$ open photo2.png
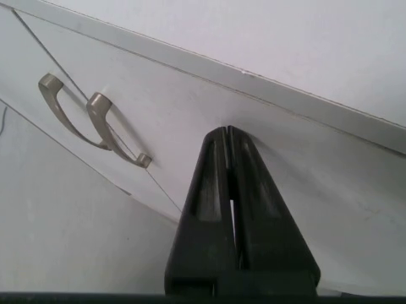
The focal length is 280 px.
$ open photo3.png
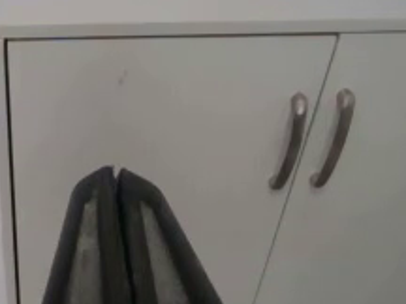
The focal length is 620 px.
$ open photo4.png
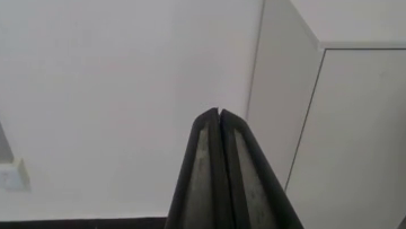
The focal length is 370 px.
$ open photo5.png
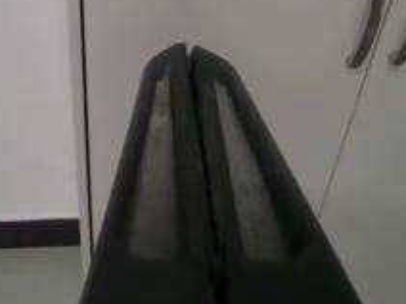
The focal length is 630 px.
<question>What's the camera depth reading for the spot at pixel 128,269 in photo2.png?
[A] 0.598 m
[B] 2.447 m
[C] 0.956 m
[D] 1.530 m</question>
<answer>[C] 0.956 m</answer>
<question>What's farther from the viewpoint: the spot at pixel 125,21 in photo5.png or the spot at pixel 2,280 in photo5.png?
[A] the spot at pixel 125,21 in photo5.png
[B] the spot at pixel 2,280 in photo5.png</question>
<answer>[B] the spot at pixel 2,280 in photo5.png</answer>
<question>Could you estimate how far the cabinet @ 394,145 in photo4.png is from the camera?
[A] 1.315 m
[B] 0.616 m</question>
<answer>[B] 0.616 m</answer>
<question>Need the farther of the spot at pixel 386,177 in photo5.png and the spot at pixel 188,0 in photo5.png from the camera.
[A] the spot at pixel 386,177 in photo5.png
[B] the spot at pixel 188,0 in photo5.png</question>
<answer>[A] the spot at pixel 386,177 in photo5.png</answer>
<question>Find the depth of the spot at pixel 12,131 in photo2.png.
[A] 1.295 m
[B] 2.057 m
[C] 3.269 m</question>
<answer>[A] 1.295 m</answer>
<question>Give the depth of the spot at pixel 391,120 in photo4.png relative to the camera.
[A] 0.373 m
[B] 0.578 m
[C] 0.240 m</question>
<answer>[B] 0.578 m</answer>
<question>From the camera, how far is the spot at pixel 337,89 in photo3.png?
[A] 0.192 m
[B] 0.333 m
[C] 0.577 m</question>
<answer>[C] 0.577 m</answer>
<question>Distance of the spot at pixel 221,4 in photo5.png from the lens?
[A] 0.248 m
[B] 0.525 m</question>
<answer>[B] 0.525 m</answer>
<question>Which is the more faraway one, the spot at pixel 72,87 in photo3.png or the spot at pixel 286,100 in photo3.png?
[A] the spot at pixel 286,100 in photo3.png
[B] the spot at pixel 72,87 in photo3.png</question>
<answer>[A] the spot at pixel 286,100 in photo3.png</answer>
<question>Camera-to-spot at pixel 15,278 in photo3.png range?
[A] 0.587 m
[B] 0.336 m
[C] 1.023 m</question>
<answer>[A] 0.587 m</answer>
